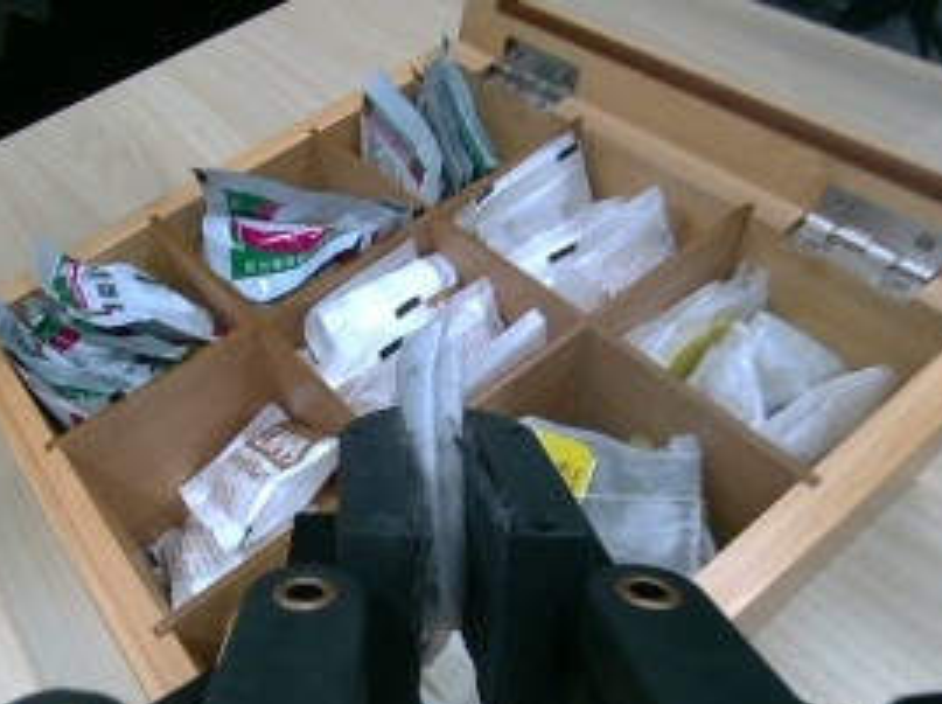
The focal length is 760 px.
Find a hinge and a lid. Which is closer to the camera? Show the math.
Hinge: pixel (852, 229), depth ~ 22.1 cm
Lid: pixel (919, 113), depth ~ 36.1 cm
Depths: 22.1 < 36.1
Closer to the camera: hinge
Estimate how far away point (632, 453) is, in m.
0.199
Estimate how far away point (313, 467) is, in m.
0.213
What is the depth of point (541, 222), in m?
0.268
